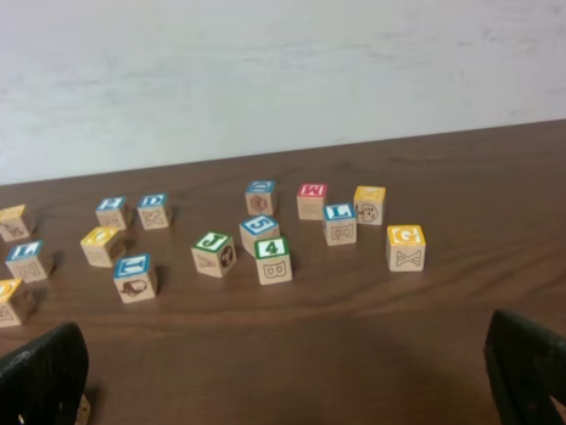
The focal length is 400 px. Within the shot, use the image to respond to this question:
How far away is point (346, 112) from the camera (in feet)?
1.97

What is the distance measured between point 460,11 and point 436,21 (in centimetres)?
3.4

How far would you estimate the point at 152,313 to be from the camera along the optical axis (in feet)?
1.13

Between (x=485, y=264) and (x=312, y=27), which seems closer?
(x=485, y=264)

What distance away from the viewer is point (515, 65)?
1.908 ft

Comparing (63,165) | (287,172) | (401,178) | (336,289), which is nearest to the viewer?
(336,289)

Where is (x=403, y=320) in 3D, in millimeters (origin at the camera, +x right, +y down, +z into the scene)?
(94, 85, 311)

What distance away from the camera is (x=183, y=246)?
0.43 meters

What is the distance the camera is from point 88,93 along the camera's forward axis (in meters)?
0.56

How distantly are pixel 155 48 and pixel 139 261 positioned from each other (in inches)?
12.76

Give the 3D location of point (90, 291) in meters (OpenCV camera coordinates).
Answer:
(-0.187, 0.077, 0.379)

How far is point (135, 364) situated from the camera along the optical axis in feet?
0.98

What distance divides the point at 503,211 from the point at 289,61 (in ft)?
1.11

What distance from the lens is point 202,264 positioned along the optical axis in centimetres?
37.8

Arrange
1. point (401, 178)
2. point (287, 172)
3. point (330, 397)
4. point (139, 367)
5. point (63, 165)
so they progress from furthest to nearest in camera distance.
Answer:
1. point (63, 165)
2. point (287, 172)
3. point (401, 178)
4. point (139, 367)
5. point (330, 397)

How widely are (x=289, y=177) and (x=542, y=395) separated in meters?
0.48

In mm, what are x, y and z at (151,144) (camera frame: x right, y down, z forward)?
(-203, -105, 606)

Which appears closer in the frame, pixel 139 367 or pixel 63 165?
pixel 139 367

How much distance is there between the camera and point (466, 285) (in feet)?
1.10

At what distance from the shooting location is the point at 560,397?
0.07 metres

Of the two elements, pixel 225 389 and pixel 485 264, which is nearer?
pixel 225 389

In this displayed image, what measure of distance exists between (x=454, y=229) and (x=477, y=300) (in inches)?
4.03
